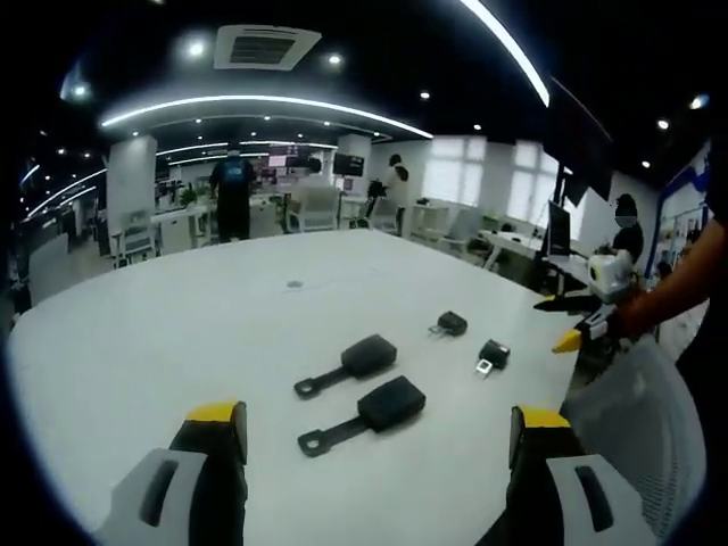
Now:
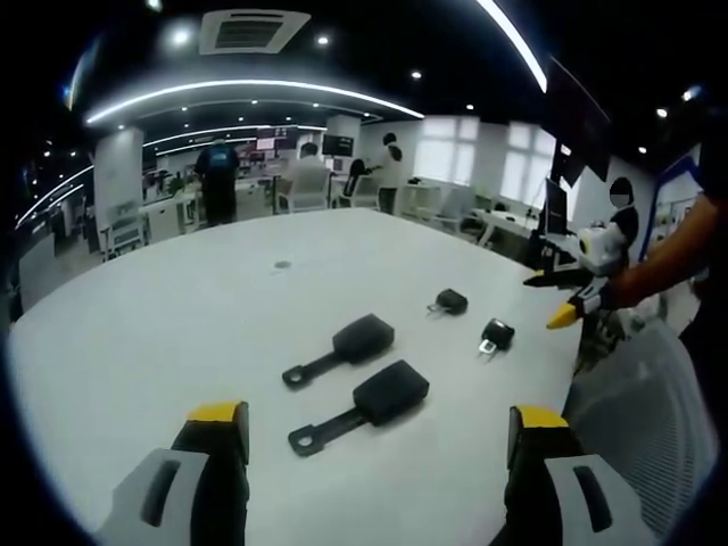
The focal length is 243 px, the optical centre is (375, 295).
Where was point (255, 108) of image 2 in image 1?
[267, 124]
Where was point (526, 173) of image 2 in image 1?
[532, 192]
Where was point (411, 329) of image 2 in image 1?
[412, 348]
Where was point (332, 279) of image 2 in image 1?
[341, 299]
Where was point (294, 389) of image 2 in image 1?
[304, 398]
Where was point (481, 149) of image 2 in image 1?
[488, 169]
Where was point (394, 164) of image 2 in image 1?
[400, 184]
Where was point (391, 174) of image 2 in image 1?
[399, 194]
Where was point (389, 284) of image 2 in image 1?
[394, 306]
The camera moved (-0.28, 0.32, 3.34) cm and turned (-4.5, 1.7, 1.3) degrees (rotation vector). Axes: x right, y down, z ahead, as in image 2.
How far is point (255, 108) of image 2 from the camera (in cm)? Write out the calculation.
Same point in image 1: (267, 124)
Lens distortion: too large to triangulate
Depth ≈ 399.7 cm
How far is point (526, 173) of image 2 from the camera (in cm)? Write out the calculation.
Same point in image 1: (532, 192)
Lens distortion: too large to triangulate
Depth ≈ 328.1 cm
